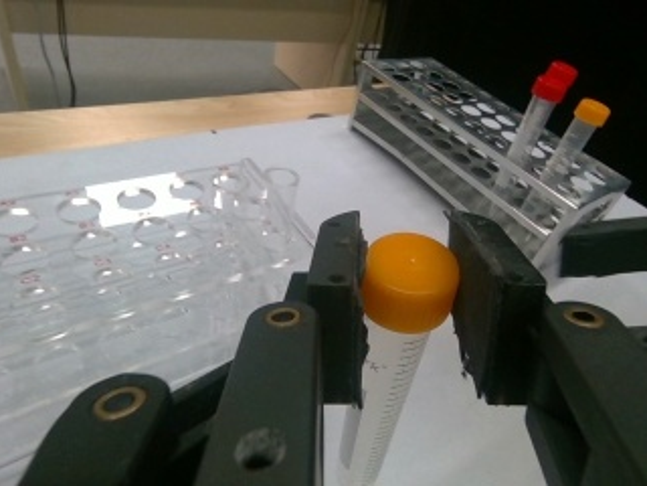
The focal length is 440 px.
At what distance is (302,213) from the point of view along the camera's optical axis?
34.7 centimetres

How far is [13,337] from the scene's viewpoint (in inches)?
6.12

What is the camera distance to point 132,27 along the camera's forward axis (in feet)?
4.518

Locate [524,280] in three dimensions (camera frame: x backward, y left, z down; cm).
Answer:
(-7.4, -3.5, 0.7)

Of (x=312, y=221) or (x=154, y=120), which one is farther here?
(x=154, y=120)

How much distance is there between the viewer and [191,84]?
6.489 ft

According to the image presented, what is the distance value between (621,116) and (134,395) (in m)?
1.147

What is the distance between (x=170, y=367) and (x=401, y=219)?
0.219 metres

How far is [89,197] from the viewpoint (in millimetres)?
210

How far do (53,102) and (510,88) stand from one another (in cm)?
151.2

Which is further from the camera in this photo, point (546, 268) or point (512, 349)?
point (546, 268)

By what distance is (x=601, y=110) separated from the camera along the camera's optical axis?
11.52 inches

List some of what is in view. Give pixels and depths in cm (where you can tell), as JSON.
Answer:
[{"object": "orange cap", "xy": [409, 280], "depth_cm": 9.3}, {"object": "clear rack", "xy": [81, 252]}]

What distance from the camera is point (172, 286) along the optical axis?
0.600ft

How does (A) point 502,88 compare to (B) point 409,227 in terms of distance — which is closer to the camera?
(B) point 409,227

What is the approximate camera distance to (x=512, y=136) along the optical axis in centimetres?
36.1

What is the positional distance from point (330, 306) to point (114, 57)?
2.309 meters

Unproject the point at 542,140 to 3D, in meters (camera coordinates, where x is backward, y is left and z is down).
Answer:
(-0.370, -0.193, -0.090)
